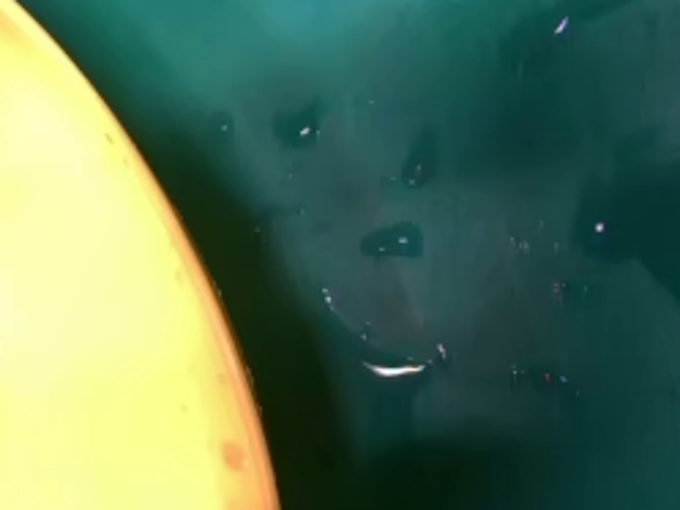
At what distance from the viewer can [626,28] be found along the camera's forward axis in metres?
0.098

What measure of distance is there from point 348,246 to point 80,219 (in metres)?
0.037

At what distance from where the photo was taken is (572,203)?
0.331 feet

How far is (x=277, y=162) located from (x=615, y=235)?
0.040m

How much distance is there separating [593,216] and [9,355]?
0.261 ft

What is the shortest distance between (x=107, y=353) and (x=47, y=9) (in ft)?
0.153

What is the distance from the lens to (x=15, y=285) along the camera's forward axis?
0.120 metres

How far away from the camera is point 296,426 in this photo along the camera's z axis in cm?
11.1

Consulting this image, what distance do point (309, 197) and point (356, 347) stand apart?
19 mm

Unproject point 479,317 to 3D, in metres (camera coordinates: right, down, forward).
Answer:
(0.016, 0.007, 0.104)

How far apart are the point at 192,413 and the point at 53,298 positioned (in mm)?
25

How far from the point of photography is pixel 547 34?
0.329 ft

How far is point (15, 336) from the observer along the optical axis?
0.396 feet

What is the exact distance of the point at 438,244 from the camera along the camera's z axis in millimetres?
105

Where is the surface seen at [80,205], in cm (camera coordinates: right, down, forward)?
(-3.5, -0.7, 11.6)

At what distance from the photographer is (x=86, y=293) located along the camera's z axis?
0.117 meters

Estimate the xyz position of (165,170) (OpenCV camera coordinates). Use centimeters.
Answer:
(-2.3, -1.1, 11.3)

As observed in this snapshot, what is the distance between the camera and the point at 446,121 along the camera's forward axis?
104mm
